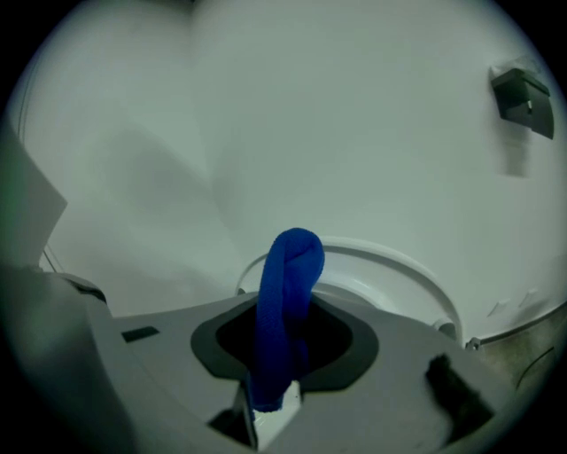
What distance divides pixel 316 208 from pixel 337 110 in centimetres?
26.0

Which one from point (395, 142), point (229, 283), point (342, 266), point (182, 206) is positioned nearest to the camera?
point (342, 266)

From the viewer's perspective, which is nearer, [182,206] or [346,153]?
[346,153]

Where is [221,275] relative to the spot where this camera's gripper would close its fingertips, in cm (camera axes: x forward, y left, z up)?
(51.0, 31.0, -19.7)

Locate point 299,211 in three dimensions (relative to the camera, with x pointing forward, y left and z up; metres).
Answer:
(0.404, -0.043, 0.044)

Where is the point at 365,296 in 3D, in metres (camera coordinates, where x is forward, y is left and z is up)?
(0.094, -0.067, -0.059)

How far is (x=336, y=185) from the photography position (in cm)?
32.2

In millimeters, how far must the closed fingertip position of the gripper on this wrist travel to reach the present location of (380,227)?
319

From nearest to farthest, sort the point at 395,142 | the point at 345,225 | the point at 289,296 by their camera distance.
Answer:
the point at 289,296 → the point at 395,142 → the point at 345,225

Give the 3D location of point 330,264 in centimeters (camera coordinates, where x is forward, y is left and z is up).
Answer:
(10.9, -3.9, -3.3)

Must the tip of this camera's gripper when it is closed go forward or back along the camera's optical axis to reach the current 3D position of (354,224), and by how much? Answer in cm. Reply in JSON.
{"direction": "forward", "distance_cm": 22.5}

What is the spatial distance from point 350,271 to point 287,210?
33.8cm

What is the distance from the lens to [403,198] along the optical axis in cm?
24.7

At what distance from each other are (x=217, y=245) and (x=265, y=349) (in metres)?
0.631

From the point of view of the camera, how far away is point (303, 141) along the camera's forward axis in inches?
12.54

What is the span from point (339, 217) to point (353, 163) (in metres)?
0.143

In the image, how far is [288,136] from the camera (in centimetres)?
33.3

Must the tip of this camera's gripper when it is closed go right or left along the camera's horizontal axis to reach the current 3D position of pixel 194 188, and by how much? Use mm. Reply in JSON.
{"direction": "left", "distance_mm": 396}

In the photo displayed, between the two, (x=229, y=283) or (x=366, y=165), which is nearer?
(x=366, y=165)

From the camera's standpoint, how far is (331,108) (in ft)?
0.823

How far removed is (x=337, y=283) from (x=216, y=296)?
68.1 cm

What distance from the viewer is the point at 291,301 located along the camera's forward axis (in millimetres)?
75

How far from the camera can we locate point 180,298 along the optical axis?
436 mm

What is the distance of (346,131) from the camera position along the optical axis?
0.259 m

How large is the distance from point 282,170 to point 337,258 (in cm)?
34.1

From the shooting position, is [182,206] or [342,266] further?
[182,206]

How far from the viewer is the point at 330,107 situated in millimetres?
251
